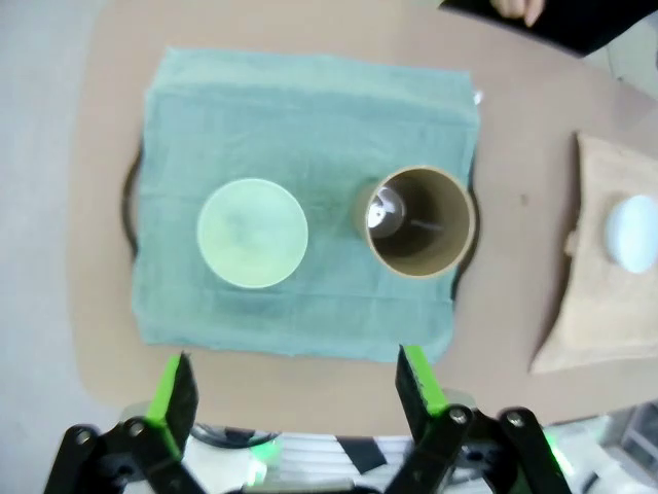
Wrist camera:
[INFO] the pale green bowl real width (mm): 117
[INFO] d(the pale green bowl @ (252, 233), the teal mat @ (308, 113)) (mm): 148
